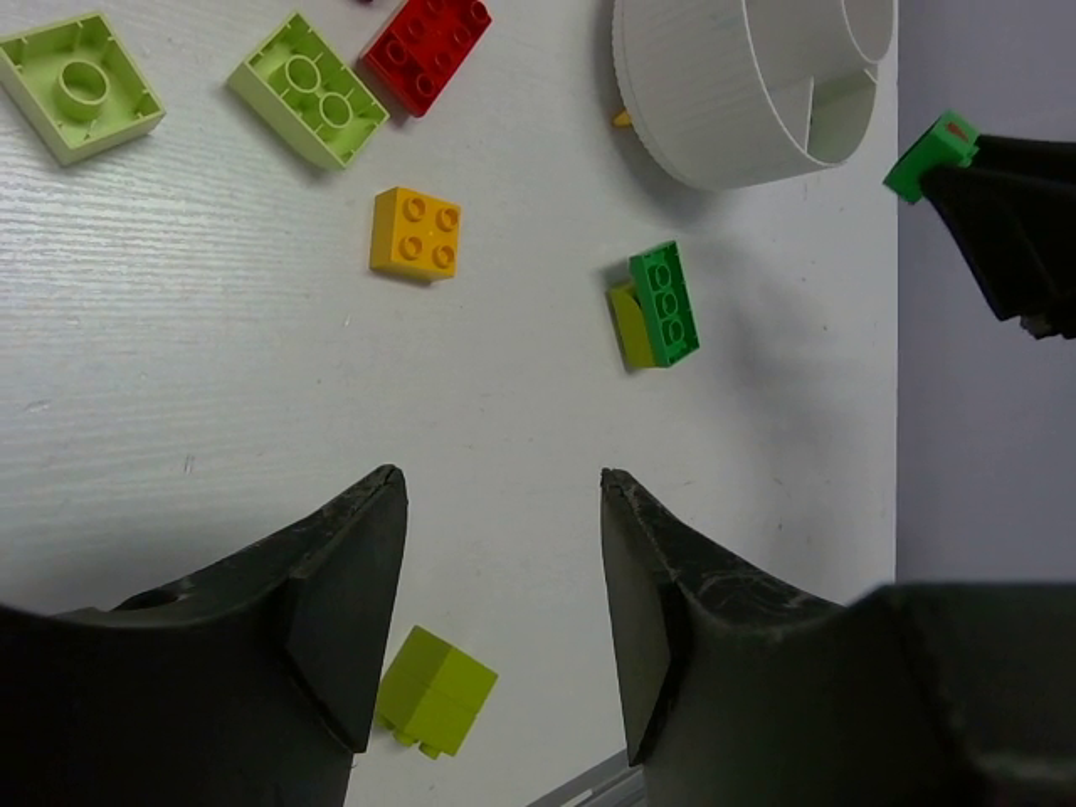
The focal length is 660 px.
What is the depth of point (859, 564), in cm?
61.0
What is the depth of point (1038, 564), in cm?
62.0
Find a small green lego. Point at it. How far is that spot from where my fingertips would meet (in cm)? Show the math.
Where the fingertips would meet: pixel (501, 484), depth: about 14.9 cm
Small green lego: pixel (293, 79), depth: about 24.5 cm
Forward = object depth - fingertip depth = 24.5 - 14.9 = 9.6 cm
Right of the fingertips: about -8.2 cm
Down from the fingertips: about -14.0 cm
Distance = sqrt(forward^2 + right^2 + down^2) = sqrt(9.6^2 + (-8.2)^2 + (-14.0)^2) = 18.9 cm
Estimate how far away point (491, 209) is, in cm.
32.2
